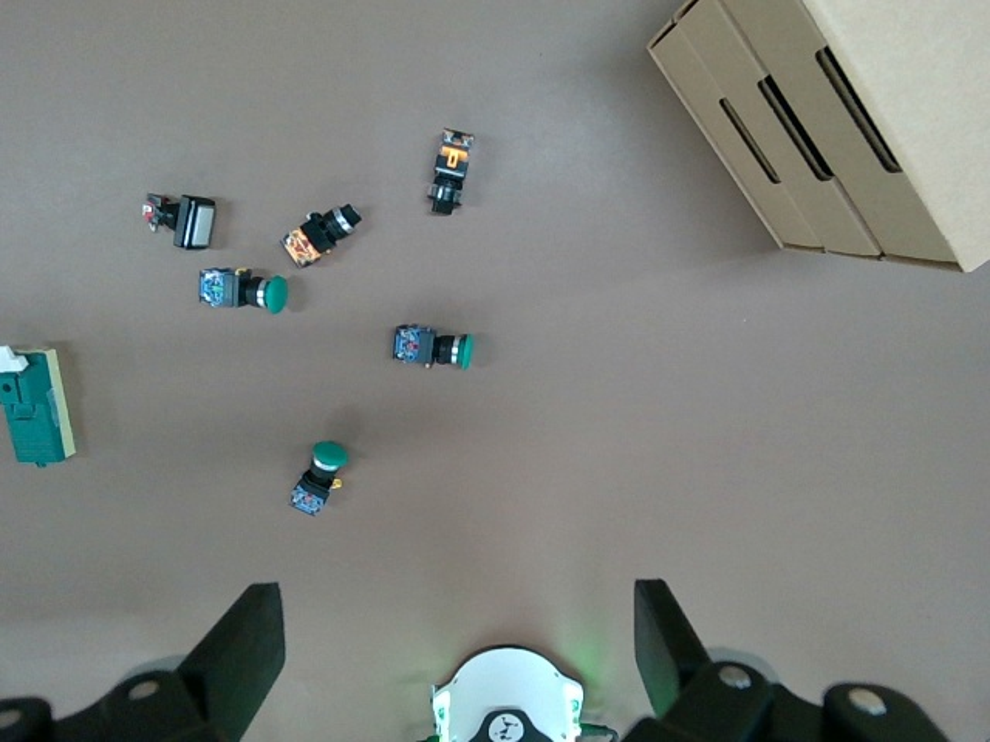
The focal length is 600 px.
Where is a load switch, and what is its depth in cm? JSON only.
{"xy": [34, 405], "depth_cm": 61.0}
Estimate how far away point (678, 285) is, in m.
0.620
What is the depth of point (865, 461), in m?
0.675
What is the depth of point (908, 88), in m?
0.341
